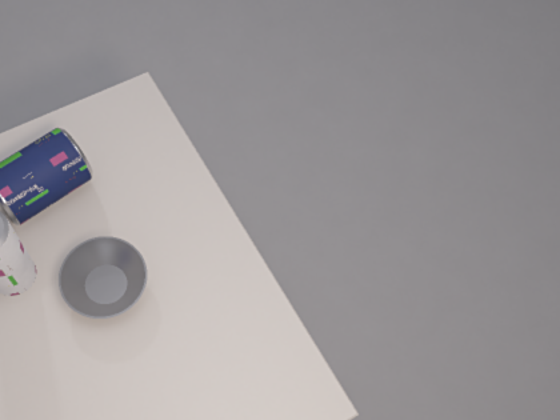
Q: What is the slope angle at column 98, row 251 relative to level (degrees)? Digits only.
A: 47
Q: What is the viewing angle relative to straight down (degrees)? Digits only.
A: 26
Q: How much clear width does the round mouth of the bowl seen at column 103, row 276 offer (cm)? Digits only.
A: 10
